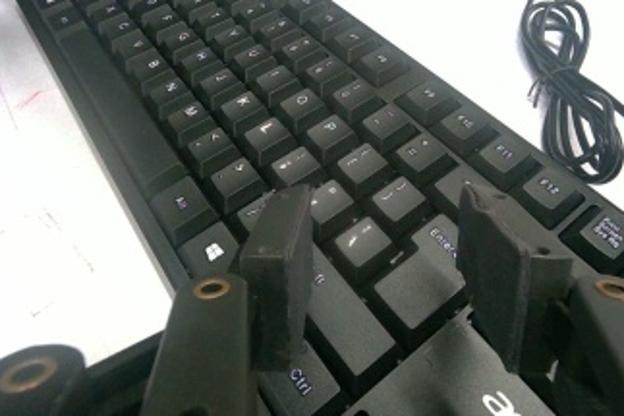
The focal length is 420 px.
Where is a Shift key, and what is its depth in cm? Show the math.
Location: (354, 343)
Endpoints: (312, 342), (360, 302)
Size in the image = √((360 − 312)² + (342 − 302)²) = 62 px
Actual size ≈ 1.7 cm
Depth = focal length × actual size ÷ size in the image = 420 × 1.7 ÷ 62 = 11.5 cm
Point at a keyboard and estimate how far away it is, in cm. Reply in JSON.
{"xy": [246, 95], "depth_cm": 16.9}
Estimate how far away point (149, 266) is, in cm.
15.1
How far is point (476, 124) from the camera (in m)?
0.154
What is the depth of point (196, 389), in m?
0.052
